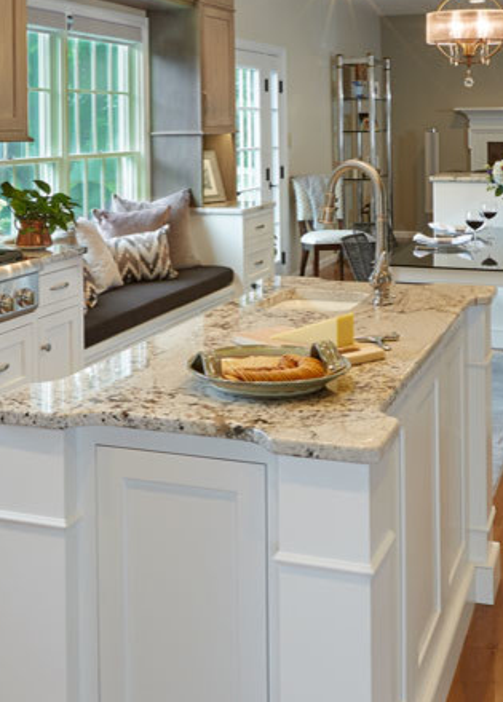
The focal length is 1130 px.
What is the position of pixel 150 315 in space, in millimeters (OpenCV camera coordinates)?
(-504, -178, 5637)

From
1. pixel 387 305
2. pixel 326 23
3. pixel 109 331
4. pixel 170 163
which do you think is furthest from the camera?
pixel 326 23

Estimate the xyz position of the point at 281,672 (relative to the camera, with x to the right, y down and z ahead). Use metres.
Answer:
(0.05, 0.52, 1.78)

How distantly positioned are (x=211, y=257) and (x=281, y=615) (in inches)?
210

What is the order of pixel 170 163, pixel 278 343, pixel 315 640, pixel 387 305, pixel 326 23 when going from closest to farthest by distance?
pixel 315 640, pixel 278 343, pixel 387 305, pixel 170 163, pixel 326 23

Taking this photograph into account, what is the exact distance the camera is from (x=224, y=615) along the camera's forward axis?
6.13 ft

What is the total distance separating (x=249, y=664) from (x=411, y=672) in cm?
57

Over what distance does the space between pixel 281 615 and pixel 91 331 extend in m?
3.38

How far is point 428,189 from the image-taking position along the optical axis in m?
13.0

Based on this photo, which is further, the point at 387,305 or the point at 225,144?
the point at 225,144

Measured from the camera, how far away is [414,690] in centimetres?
235

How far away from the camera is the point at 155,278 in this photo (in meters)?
6.34

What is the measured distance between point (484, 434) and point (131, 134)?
4.23 meters

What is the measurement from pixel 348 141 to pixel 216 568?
32.9 ft

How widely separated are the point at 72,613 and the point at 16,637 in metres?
0.11

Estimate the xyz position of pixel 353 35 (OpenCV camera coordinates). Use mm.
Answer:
(1023, -3170, 11654)

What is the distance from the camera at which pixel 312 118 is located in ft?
34.0

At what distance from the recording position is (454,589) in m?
2.99

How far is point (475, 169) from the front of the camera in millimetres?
12626

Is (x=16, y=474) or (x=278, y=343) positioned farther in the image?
(x=278, y=343)

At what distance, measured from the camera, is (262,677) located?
185 centimetres

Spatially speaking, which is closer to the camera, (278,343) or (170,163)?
(278,343)

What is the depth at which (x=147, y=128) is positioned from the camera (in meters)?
6.95
